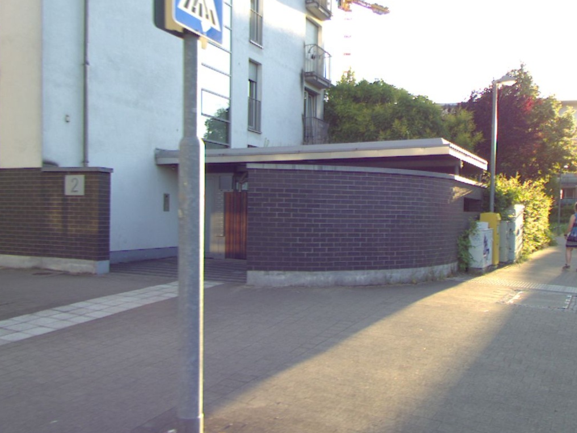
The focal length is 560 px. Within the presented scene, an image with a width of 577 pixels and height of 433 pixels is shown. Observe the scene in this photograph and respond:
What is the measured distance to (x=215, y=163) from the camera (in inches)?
579

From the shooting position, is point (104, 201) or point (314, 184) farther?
point (104, 201)

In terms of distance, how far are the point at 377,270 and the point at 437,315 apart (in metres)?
2.58

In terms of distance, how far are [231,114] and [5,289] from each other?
1011 centimetres

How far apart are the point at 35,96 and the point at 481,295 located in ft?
30.0

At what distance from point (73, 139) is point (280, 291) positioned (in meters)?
6.06

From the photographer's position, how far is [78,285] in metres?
9.17

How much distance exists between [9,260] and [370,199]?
7.56m

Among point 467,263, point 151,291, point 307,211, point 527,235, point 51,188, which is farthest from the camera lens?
point 527,235

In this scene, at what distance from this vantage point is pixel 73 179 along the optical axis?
35.8 ft

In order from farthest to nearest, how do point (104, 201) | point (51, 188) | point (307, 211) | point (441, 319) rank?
point (104, 201), point (51, 188), point (307, 211), point (441, 319)

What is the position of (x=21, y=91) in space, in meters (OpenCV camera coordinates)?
(-5.37, -2.42, 11.49)

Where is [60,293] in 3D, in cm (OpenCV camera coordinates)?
(-338, 110, 838)

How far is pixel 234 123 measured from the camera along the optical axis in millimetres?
17763

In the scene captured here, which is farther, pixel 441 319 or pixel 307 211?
pixel 307 211

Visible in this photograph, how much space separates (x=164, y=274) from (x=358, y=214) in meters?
3.84

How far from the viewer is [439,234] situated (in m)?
10.7

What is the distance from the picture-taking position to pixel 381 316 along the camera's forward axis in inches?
286

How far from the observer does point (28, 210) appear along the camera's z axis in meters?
11.4

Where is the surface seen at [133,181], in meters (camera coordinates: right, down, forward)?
(-3.74, -0.81, 13.64)

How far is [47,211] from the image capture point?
1121cm

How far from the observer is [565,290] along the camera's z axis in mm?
9536

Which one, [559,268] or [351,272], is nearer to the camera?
[351,272]
